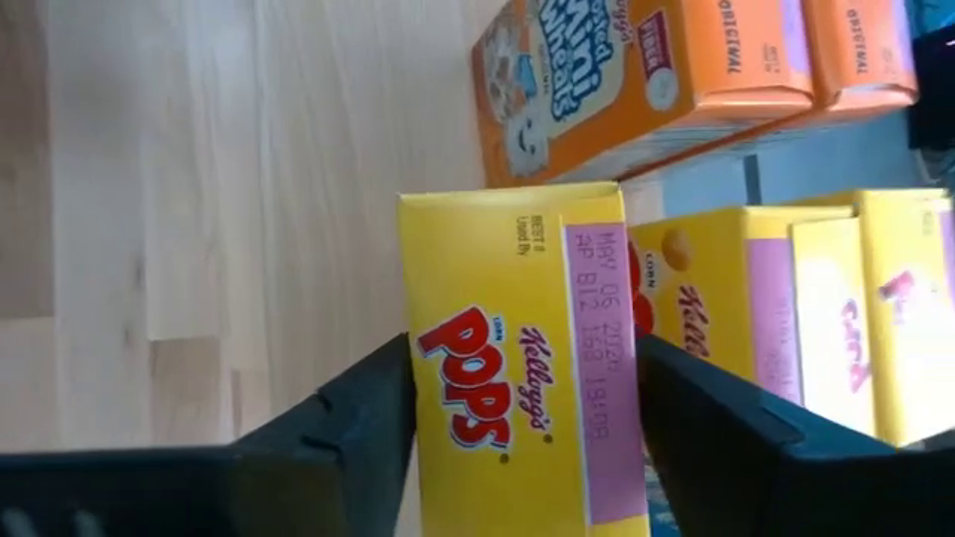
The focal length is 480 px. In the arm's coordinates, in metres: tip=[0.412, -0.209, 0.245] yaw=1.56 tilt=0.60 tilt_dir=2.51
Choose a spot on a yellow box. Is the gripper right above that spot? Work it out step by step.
Yellow box: at (514, 372)
Where the gripper would land: (532, 351)
Gap right in the picture ≈ -0.013 m
Gap up in the picture ≈ -0.002 m
Picture right, in the arm's axes = (cos(yaw), sin(yaw)) = (cos(1.56), sin(1.56)) = (0.011, 1.000)
Picture up, in the arm's axes = (-sin(yaw), cos(yaw)) = (-1.000, 0.011)
Move = gap right × picture right + gap up × picture up = -0.013 × (0.011, 1.000) + (-0.002) × (-1.000, 0.011) = (0.002, -0.013) m
Target = tip + move = (0.412, -0.209) + (0.002, -0.013) = (0.414, -0.222) m
Length of the move = √(0.002² + (-0.013)²) = 0.013 m
Lined up (within 0.02 m)? 0.013 < 0.02, so yes
